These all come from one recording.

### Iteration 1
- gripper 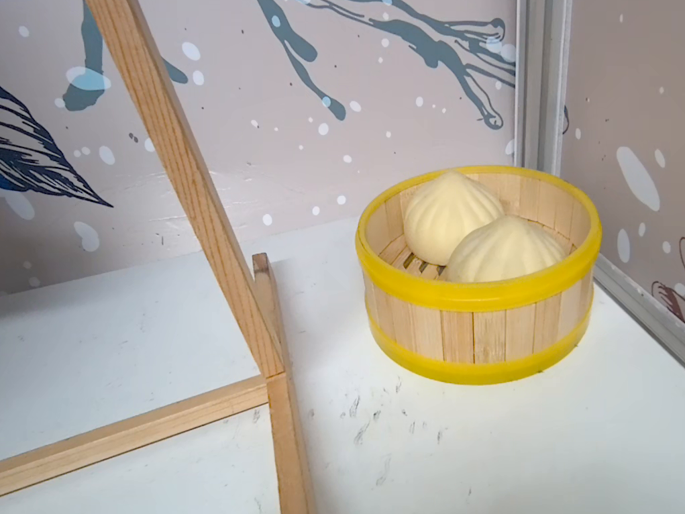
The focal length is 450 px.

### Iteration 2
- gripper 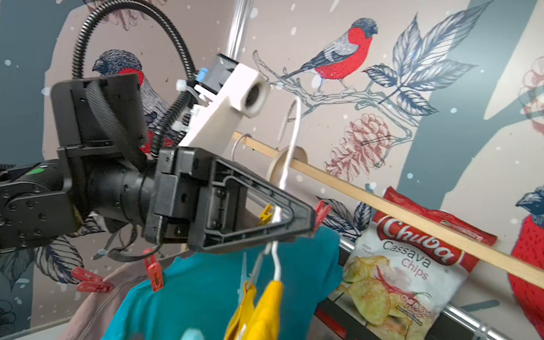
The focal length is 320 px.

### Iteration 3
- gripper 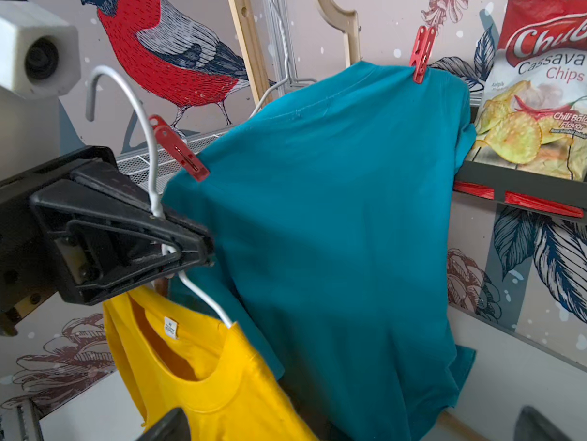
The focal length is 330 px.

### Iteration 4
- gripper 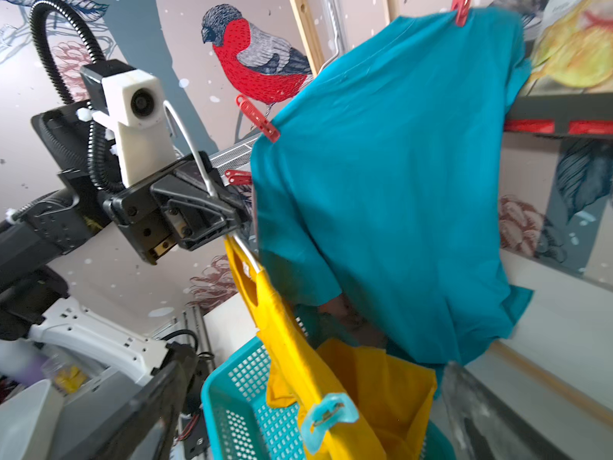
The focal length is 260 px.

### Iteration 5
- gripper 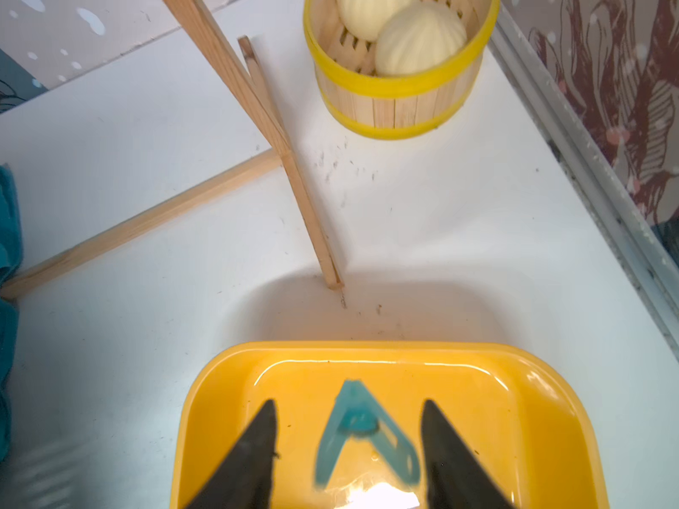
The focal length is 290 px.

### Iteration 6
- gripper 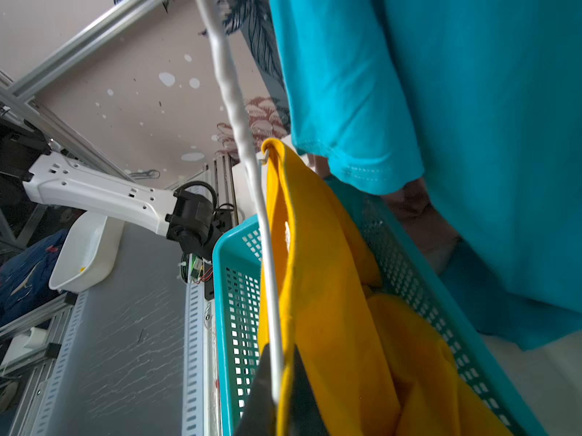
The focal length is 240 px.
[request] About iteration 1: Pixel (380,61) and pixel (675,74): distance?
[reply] ~272 mm
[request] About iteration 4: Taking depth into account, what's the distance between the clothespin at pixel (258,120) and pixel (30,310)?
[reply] Roughly 448 mm.
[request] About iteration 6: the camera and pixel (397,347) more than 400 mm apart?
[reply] no
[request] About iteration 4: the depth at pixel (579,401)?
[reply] Somewhere near 370 mm.
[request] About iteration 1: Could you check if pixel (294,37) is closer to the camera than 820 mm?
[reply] yes
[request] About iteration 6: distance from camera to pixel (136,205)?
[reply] The depth is 384 mm.
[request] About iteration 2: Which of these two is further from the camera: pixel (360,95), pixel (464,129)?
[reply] Pixel (360,95) lies farther out.
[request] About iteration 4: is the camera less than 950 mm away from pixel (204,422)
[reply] yes
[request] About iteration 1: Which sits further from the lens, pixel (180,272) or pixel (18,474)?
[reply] Pixel (180,272), I'd say.
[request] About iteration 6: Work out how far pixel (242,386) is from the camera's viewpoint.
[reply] 279 mm from the camera.
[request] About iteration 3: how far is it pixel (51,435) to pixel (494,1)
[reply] roughly 1013 mm
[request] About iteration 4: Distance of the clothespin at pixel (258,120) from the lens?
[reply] About 269 mm from the camera.
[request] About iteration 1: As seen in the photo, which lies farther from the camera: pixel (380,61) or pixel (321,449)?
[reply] Pixel (380,61) sits farther back.
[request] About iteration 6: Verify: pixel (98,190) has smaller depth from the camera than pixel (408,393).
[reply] no
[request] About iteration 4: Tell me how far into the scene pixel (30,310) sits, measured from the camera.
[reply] About 399 mm.
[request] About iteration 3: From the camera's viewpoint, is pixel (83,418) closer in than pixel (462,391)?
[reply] no
